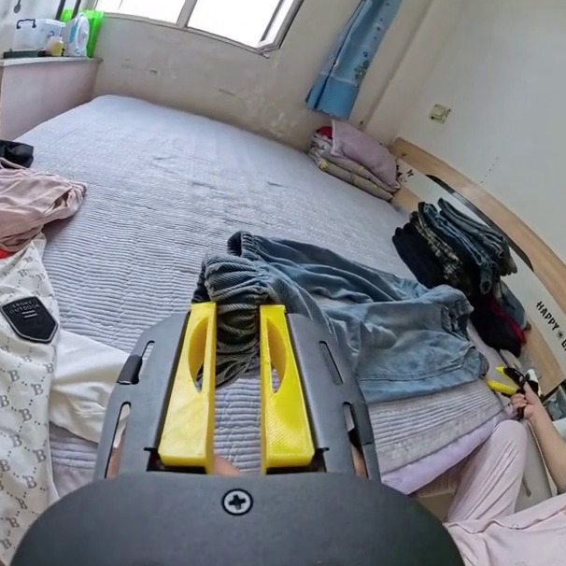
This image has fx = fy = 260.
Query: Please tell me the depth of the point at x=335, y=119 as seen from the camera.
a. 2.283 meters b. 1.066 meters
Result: a.
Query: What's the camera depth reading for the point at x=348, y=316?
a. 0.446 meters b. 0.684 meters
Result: b.
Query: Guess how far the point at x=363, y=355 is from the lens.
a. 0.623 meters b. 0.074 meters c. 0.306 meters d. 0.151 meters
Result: a.
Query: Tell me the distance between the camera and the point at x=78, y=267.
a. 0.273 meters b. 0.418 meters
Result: b.
